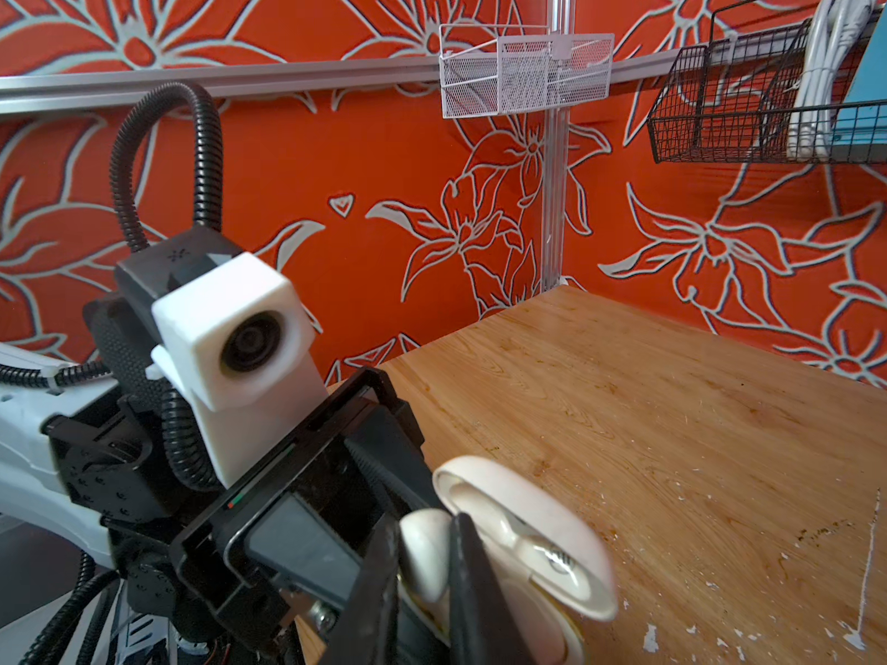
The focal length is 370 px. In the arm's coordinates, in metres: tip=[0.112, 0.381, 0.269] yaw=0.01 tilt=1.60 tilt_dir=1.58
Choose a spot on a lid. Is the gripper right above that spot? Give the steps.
Lid: at (539, 534)
Spot straight below the gripper: (422, 538)
Gap right in the picture: about 0.029 m
Gap up in the picture: about 0.000 m
Picture right, in the arm's axes = (cos(yaw), sin(yaw)) = (cos(0.01), sin(0.01)) = (1.000, 0.010)
Picture up, in the arm's axes = (-sin(yaw), cos(yaw)) = (-0.010, 1.000)
Move = gap right * picture right + gap up * picture up = 0.029 * (1.000, 0.010) + 0.000 * (-0.010, 1.000) = (0.029, 0.000) m
Goal = tip + move = (0.112, 0.381) + (0.029, 0.000) = (0.141, 0.381) m
Length of the move = sqrt(0.029^2 + 0.000^2) = 0.029 m
Lined up (within 0.02 m)? 0.029 >= 0.02, so no
